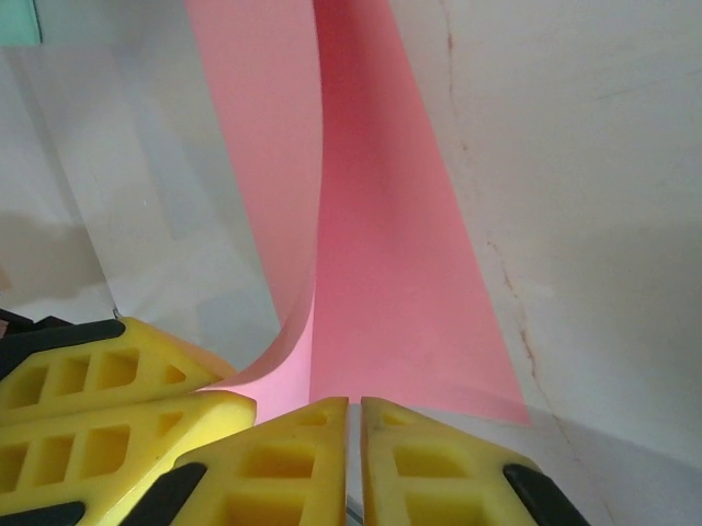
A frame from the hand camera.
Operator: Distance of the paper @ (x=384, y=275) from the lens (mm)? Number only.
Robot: 140
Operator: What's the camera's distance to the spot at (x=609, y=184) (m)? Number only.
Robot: 0.081
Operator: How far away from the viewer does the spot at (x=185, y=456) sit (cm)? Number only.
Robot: 6.7
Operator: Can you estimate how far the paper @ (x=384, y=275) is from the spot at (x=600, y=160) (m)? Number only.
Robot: 0.073
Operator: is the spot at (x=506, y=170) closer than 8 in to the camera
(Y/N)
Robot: Y.
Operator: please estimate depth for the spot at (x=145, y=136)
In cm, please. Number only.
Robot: 28.2
